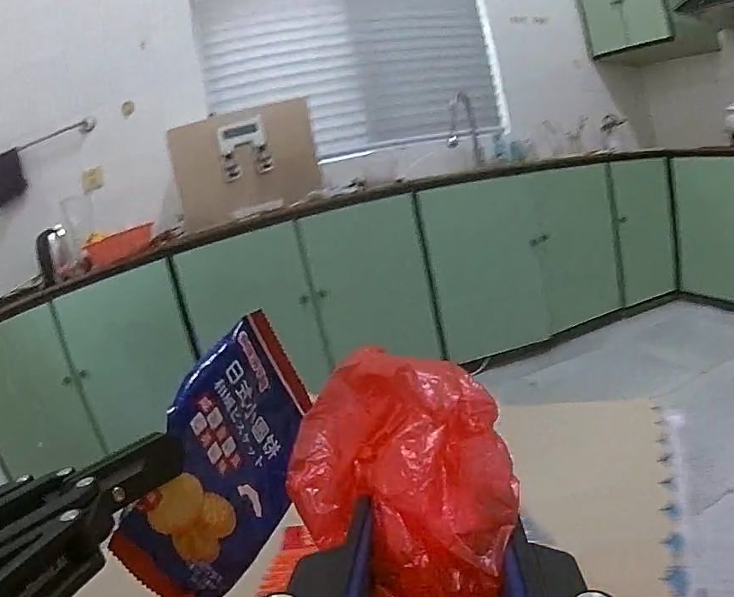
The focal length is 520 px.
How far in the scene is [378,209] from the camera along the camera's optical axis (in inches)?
71.55

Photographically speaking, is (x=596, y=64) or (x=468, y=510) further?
(x=596, y=64)

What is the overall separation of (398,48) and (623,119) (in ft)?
4.64

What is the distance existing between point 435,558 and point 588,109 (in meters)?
3.05

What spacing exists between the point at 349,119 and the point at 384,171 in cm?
53.6

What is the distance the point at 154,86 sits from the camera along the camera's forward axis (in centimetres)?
199.3

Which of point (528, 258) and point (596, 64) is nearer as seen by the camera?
point (528, 258)

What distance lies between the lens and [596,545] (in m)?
0.33

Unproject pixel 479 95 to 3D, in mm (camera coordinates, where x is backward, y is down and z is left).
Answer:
(-2449, -1047, -536)

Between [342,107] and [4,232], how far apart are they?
63.36 inches

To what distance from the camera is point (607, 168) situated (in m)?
2.09

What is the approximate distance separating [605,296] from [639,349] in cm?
37.0

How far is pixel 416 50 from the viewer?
91.52 inches

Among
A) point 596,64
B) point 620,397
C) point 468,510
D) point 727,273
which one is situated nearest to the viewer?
point 468,510

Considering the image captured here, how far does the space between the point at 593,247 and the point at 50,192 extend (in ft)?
7.78

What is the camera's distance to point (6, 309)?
1.47m

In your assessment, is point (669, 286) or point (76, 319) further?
point (669, 286)

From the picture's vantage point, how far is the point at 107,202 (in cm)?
199.2

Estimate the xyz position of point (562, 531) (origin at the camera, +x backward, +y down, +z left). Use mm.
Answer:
(-359, 183, -154)

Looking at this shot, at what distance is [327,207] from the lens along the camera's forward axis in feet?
5.80

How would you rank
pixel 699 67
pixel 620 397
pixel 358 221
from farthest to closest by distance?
1. pixel 699 67
2. pixel 358 221
3. pixel 620 397

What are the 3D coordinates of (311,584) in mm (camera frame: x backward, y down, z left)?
(-86, 53, 12)

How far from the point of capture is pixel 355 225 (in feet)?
5.91
